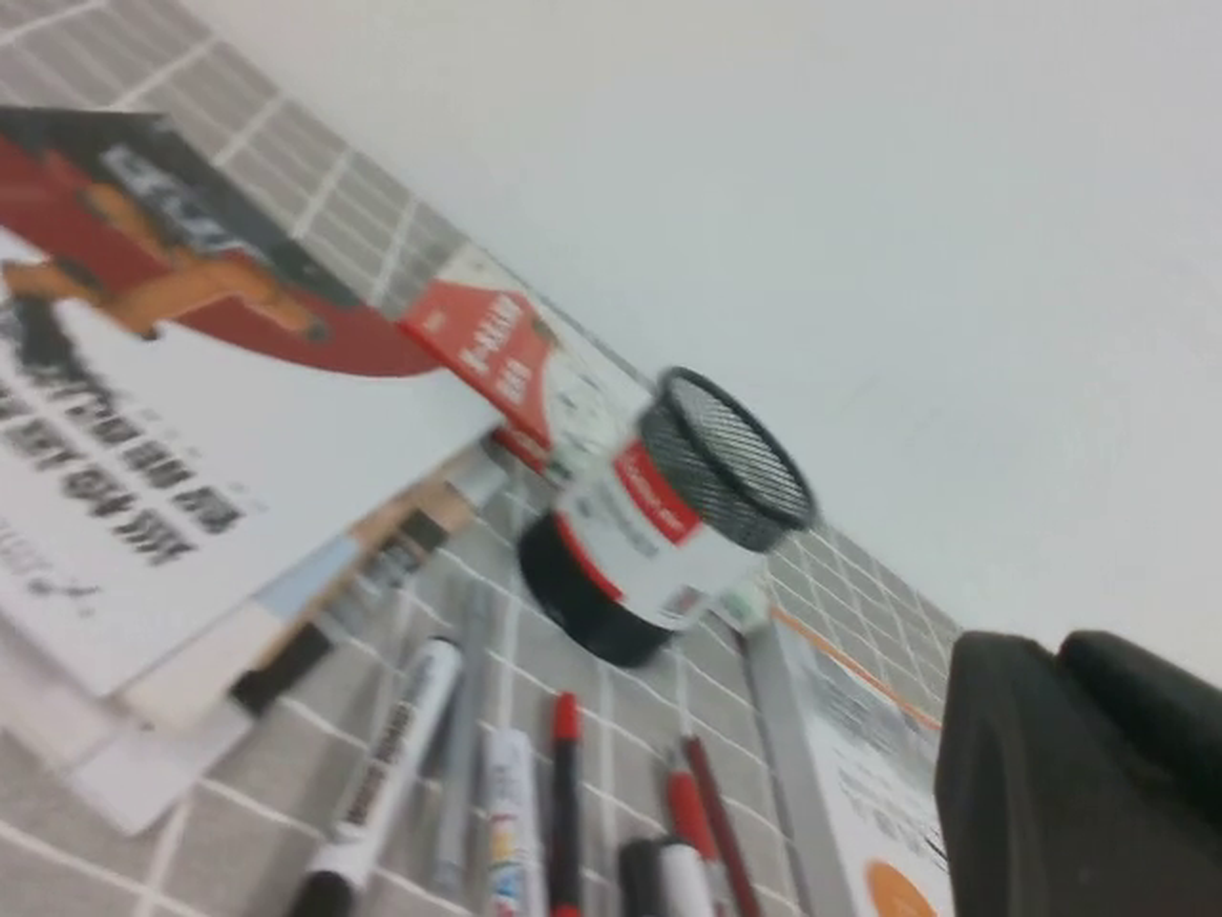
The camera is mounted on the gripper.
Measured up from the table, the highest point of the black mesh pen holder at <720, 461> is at 10.0 centimeters.
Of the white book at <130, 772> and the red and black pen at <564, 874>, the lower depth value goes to the white book.
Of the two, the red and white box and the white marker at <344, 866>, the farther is the red and white box.
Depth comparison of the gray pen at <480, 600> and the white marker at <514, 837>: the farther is the gray pen.
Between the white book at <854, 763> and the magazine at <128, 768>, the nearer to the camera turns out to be the magazine.
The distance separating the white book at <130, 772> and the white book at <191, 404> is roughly 14.2 centimeters.
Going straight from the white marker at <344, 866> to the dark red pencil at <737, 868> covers 18.9 centimeters.
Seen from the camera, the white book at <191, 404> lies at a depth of 38.5 centimeters.
